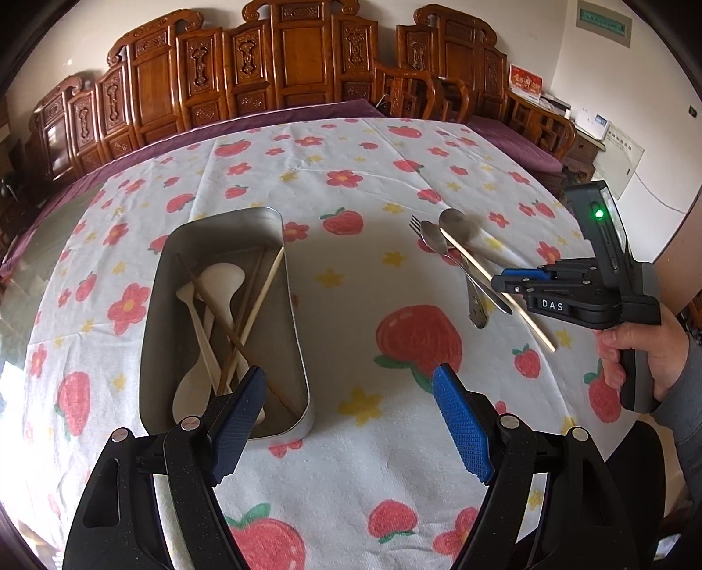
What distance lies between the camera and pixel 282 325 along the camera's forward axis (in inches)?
9.18

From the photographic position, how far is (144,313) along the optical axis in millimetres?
230

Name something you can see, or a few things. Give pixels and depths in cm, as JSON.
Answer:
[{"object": "strawberry-and-flower tablecloth", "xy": [363, 443], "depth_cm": 17.9}]

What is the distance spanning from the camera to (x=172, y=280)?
0.217 m

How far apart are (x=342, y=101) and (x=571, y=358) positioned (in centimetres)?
129.4

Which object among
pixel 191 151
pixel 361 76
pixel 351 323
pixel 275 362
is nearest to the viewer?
pixel 275 362

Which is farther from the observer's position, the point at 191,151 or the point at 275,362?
the point at 191,151

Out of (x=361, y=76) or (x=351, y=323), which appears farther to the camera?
(x=361, y=76)

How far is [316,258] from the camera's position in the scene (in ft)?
0.924

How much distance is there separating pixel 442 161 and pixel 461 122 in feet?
1.509

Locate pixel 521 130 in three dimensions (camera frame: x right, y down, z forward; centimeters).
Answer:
(94.6, -92.8, 105.0)

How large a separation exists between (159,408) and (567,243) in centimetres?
56.6

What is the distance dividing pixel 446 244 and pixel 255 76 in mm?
1176

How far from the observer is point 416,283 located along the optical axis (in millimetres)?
268

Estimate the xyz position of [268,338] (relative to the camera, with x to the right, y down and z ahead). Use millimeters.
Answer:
(-71, 35, 225)

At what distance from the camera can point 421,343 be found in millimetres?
229

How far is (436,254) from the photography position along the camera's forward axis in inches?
11.57

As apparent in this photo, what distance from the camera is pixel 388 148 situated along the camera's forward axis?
0.458 m
